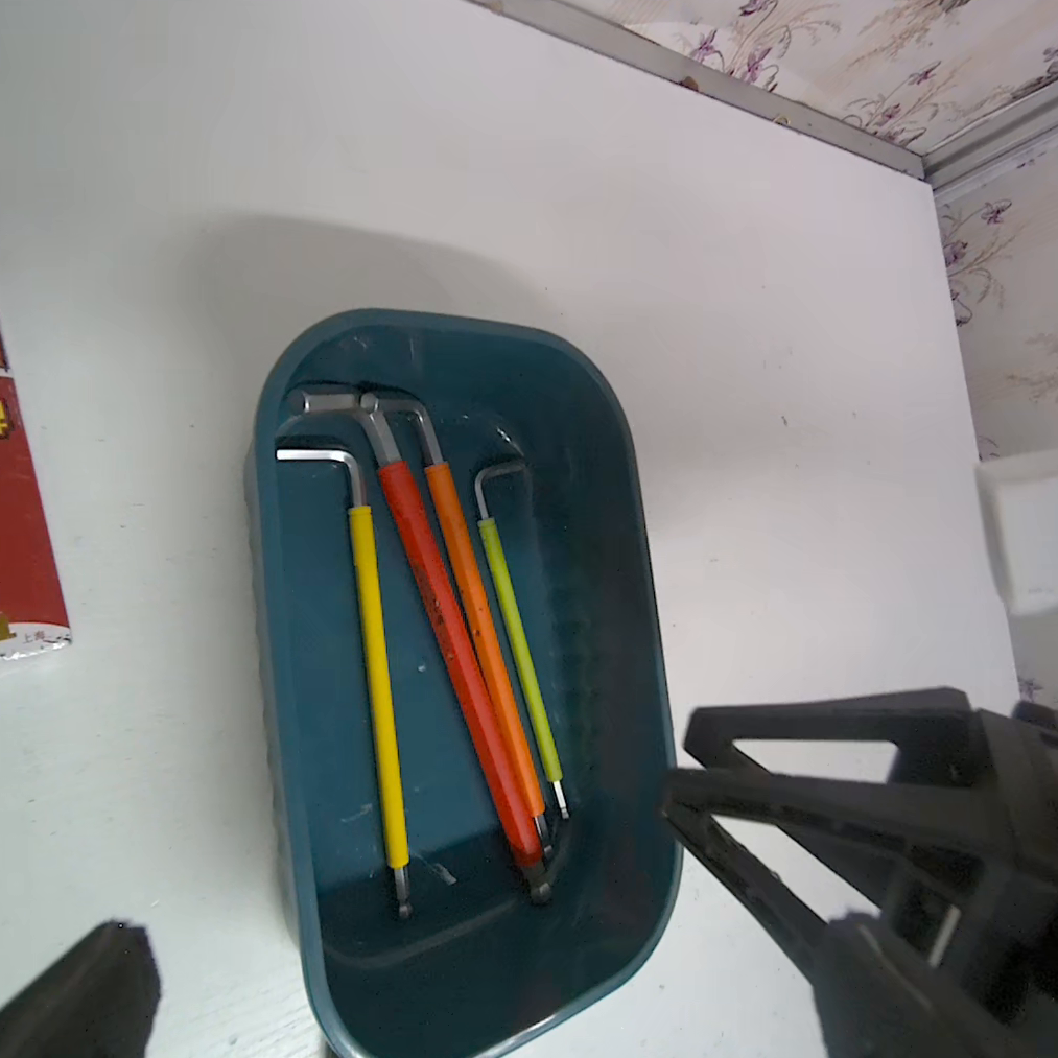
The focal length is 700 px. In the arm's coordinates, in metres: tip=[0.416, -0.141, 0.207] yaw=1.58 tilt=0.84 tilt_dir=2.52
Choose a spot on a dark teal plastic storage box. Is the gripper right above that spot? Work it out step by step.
Dark teal plastic storage box: at (429, 993)
Where the gripper would land: (195, 783)
Error right in the picture: about 0.082 m
Error up in the picture: about -0.076 m
Picture right, in the arm's axes = (cos(yaw), sin(yaw)) = (cos(1.58), sin(1.58)) = (-0.009, 1.000)
Picture up, in the arm's axes = (-sin(yaw), cos(yaw)) = (-1.000, -0.009)
Move = error right * picture right + error up * picture up = 0.082 * (-0.009, 1.000) + (-0.076) * (-1.000, -0.009) = (0.075, 0.083) m
Target = tip + move = (0.416, -0.141) + (0.075, 0.083) = (0.491, -0.058) m
Distance to move = sqrt(0.075^2 + 0.083^2) = 0.112 m
Lined up (within 0.02 m)? 0.112 >= 0.02, so no
